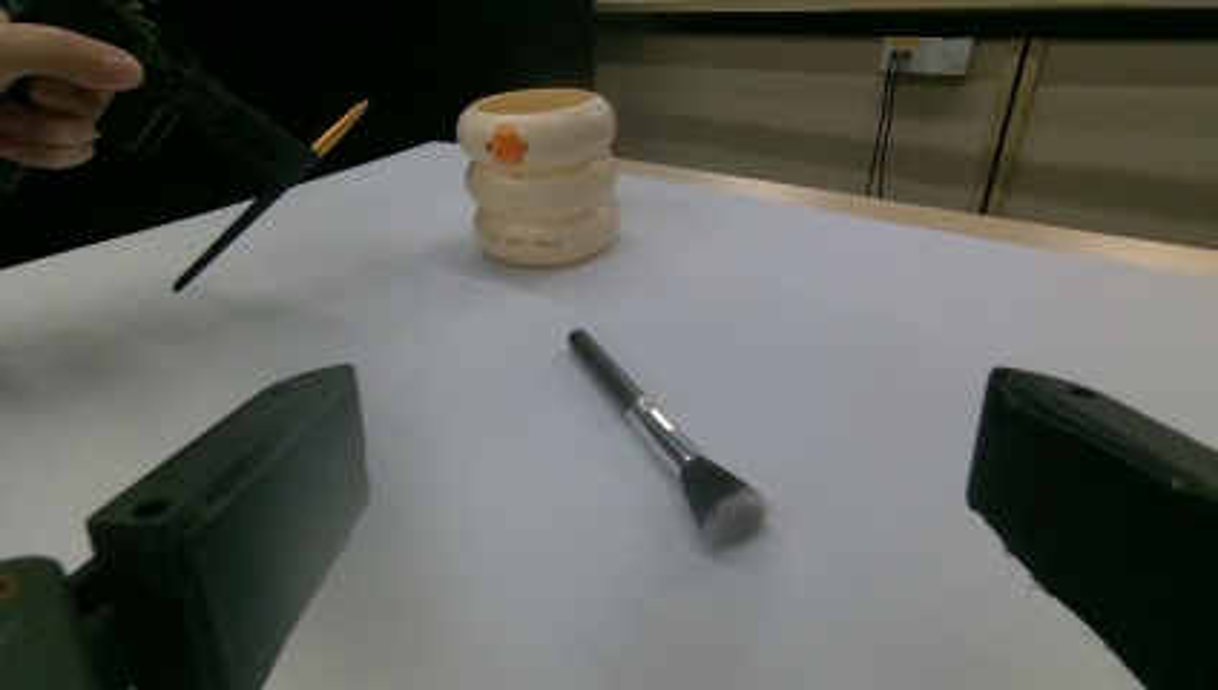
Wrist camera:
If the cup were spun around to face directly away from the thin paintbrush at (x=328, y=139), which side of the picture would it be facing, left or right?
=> right
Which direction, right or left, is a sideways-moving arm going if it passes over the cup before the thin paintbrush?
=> left
